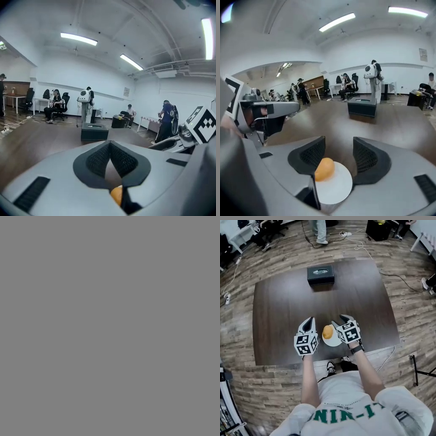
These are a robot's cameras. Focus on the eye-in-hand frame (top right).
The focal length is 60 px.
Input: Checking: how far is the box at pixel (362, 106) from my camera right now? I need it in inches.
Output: 16.1 in
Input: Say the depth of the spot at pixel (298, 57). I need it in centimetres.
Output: 244.0 cm
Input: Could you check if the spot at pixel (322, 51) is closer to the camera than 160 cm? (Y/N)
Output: N
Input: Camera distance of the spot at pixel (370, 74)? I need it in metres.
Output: 1.437 m
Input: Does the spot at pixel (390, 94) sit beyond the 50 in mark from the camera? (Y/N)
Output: Y
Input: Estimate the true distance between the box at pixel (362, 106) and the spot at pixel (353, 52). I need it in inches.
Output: 143.6 in
